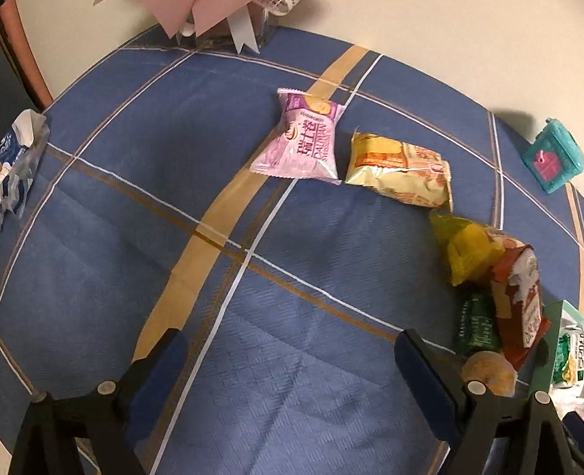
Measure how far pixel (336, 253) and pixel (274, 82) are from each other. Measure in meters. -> Roughly 0.211 meters.
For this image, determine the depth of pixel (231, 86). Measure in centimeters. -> 26.5 centimeters from the camera.
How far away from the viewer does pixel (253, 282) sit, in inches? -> 6.9 inches or so.
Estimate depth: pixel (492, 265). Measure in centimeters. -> Estimated at 15.4 centimeters.
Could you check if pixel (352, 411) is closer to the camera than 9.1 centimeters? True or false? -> False.
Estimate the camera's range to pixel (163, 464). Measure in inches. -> Somewhere near 4.6 inches.
